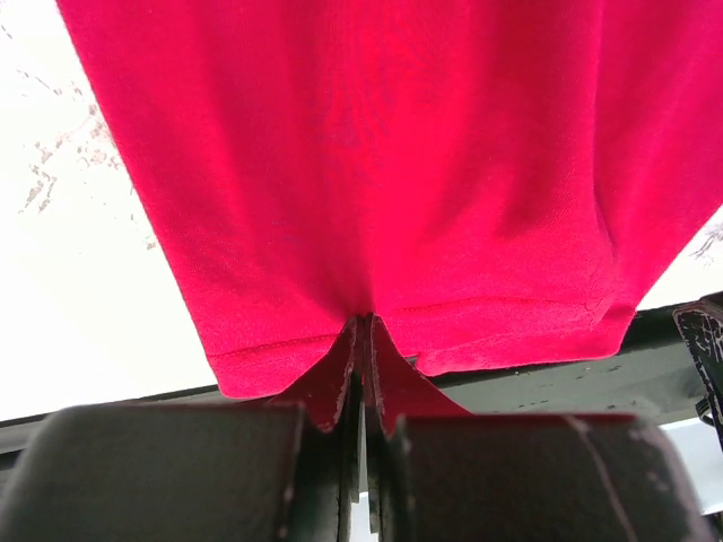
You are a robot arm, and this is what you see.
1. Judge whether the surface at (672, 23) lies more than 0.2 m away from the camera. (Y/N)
N.
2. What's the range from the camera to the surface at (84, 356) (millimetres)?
Close to 154 mm.
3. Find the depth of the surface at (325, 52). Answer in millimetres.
The surface at (325, 52) sits about 98 mm away.
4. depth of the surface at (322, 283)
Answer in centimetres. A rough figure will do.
The camera is 14 cm from the surface at (322, 283).
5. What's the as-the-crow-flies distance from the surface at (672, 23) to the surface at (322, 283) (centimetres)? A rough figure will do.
Best guess: 12 cm.
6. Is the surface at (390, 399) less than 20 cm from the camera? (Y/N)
Y.
